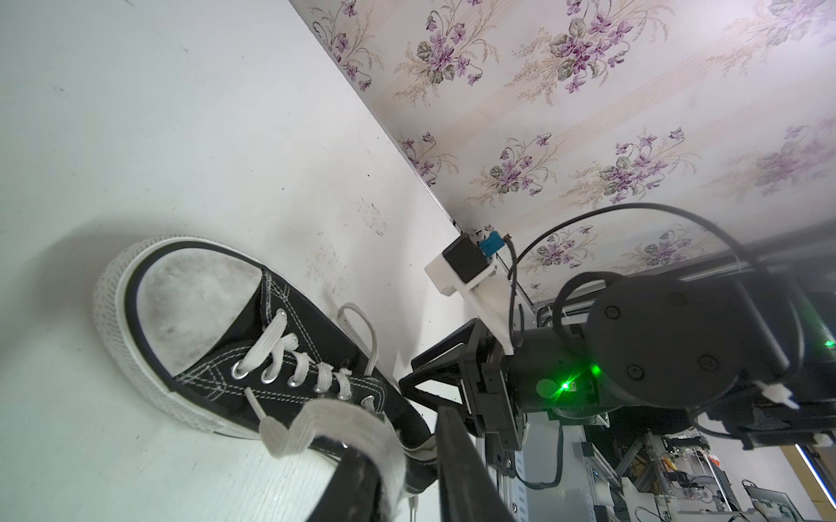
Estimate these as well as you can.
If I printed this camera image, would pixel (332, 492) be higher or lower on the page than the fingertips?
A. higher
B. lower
B

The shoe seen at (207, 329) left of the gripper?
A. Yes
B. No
A

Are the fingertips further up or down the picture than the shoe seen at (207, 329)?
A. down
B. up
A

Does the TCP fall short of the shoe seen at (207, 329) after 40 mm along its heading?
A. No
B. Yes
B

